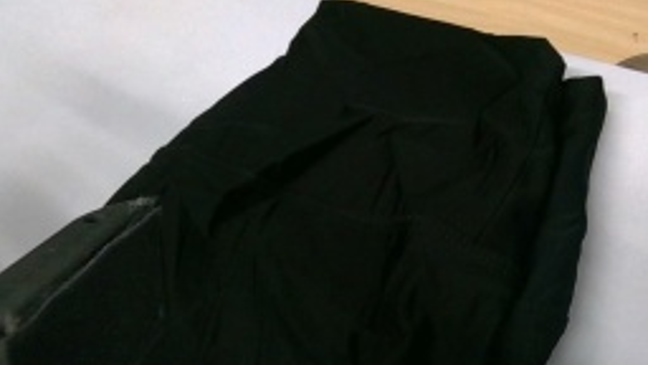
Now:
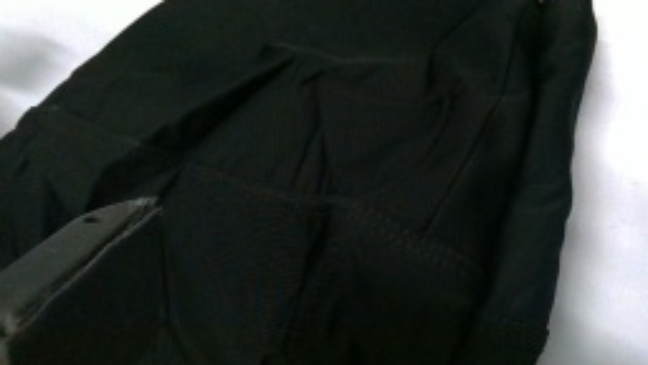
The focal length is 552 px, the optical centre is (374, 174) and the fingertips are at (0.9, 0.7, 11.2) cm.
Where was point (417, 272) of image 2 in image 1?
[472, 269]
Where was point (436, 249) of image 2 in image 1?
[486, 254]
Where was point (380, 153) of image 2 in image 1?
[442, 187]
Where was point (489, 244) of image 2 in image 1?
[524, 254]
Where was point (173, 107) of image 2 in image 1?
[278, 149]
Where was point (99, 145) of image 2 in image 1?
[221, 176]
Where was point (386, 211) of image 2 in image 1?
[448, 225]
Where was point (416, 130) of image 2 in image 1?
[468, 171]
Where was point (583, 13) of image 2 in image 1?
[596, 91]
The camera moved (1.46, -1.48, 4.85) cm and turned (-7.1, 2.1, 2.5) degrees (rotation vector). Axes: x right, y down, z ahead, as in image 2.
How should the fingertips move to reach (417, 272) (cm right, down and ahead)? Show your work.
In image 1: (472, 269)
Lens distortion: small
Corrected for the turn = (472, 269) rotated by (7.1, -2.1, -2.5) degrees = (453, 196)
Parallax in y = 196 - 272 = -76 px
Pixels from centre = 196 - 174 = 22 px
Depth = (focal length × move down - pixels from centre × move ahead) / parallax = (552 × (-1.48) - 22 × 4.85) / (-76) = (-816.96 - 106.7) / (-76) = -923.66 / (-76) = 12.2 cm
Right of the camera = (x - centre x) × depth / focal length = (417 - 374) × 12.2 / 552 = 1.0 cm
Down from the camera = (y - centre y) × depth / focal length = (272 - 174) × 12.2 / 552 = 2.2 cm
Offset = (right, down, depth) - fingertips = (1.0, 2.2, 12.2) - (0.9, 0.7, 11.2) = (0.1, 1.5, 1.0) cm
Between the fingers? maybe
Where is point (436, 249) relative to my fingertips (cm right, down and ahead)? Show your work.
In image 1: (486, 254)
Lens distortion: small
Corrected for the turn = (486, 254) rotated by (7.1, -2.1, -2.5) degrees = (466, 180)
Parallax in y = 180 - 249 = -69 px
Pixels from centre = 180 - 174 = 6 px
Depth = (focal length × move down - pixels from centre × move ahead) / parallax = (552 × (-1.48) - 6 × 4.85) / (-69) = (-816.96 - 29.1) / (-69) = -846.06 / (-69) = 12.3 cm
Right of the camera = (x - centre x) × depth / focal length = (436 - 374) × 12.3 / 552 = 1.4 cm
Down from the camera = (y - centre y) × depth / focal length = (249 - 174) × 12.3 / 552 = 1.7 cm
Offset = (right, down, depth) - fingertips = (1.4, 1.7, 12.3) - (0.9, 0.7, 11.2) = (0.5, 1.0, 1.1) cm
Between the fingers? maybe
